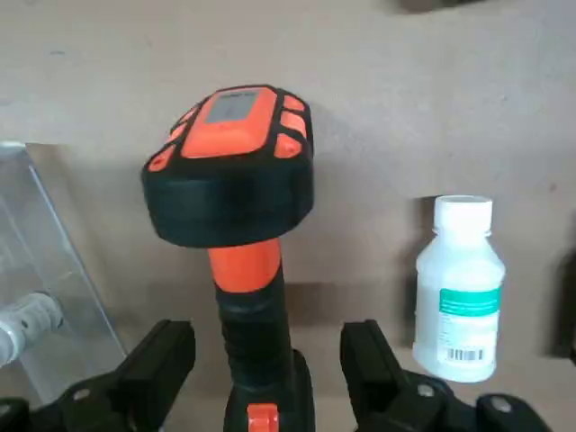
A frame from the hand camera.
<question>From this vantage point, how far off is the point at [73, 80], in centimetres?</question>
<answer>Its depth is about 20.4 centimetres.</answer>
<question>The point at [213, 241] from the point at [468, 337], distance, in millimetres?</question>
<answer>Approximately 147 millimetres.</answer>
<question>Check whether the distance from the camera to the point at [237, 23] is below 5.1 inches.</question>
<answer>no</answer>
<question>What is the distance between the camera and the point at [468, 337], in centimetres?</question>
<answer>18.5 centimetres from the camera.</answer>
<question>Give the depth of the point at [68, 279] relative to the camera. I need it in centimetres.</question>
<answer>Close to 23.3 centimetres.</answer>
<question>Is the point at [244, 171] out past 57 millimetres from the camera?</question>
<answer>yes</answer>
